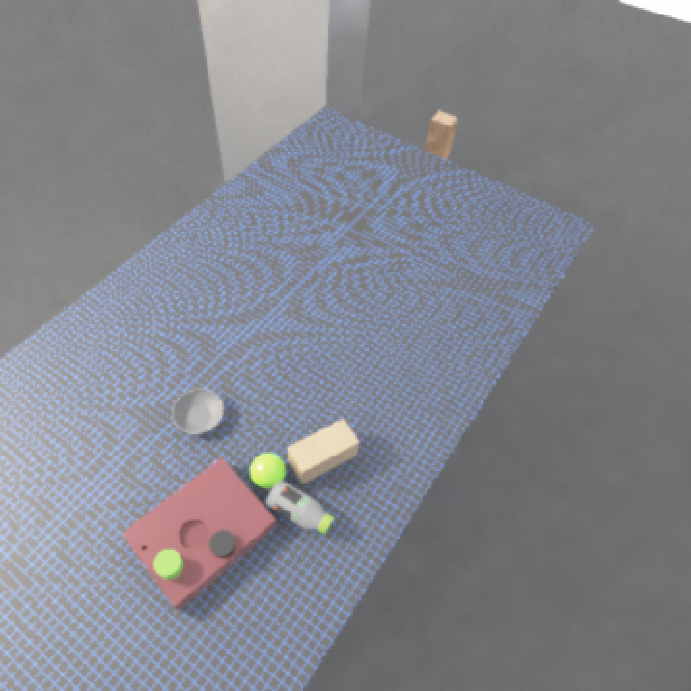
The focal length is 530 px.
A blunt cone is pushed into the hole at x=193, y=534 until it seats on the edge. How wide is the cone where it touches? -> approx. 4.5 centimetres
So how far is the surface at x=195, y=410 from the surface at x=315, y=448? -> approx. 24.8 centimetres
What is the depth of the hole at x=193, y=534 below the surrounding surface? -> approx. 0.9 centimetres
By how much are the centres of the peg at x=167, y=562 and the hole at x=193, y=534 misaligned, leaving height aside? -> approx. 5.6 centimetres
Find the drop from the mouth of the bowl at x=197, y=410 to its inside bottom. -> approx. 2.0 centimetres
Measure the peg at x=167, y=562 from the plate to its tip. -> approx. 2.5 centimetres
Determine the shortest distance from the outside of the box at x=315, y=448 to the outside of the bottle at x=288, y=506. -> approx. 2.0 centimetres
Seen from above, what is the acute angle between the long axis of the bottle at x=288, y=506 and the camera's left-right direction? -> approx. 30 degrees
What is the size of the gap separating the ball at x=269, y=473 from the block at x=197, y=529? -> approx. 1.6 centimetres
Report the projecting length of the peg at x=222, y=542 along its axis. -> approx. 1.0 centimetres
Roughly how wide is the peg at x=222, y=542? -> approx. 3.9 centimetres
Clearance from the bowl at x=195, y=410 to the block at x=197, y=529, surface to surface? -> approx. 6.2 centimetres
